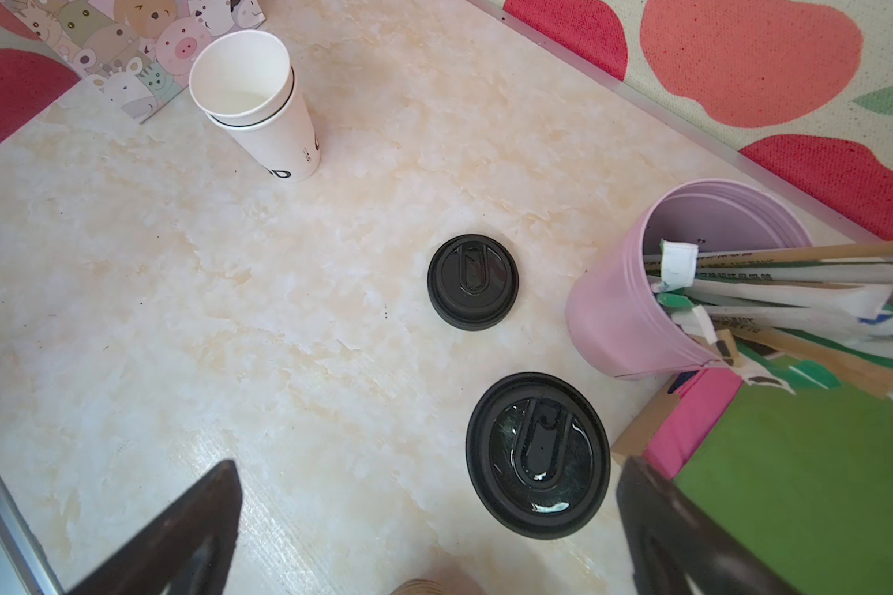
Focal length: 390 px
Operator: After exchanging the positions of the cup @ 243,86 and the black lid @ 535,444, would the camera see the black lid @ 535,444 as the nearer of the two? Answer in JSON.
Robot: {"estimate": "no"}
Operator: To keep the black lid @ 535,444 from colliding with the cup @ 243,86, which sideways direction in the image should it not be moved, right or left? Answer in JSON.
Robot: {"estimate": "left"}
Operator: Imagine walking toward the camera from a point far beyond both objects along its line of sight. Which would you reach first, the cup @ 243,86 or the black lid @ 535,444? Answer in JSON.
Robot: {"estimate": "the cup"}
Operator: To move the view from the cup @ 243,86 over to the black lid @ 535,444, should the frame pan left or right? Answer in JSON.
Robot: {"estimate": "right"}
